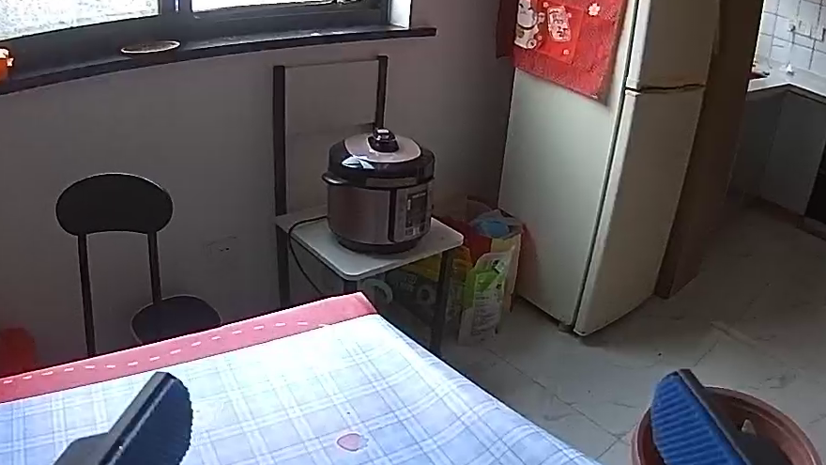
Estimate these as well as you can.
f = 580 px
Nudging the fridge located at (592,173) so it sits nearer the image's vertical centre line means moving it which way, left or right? left
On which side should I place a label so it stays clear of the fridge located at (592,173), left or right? left
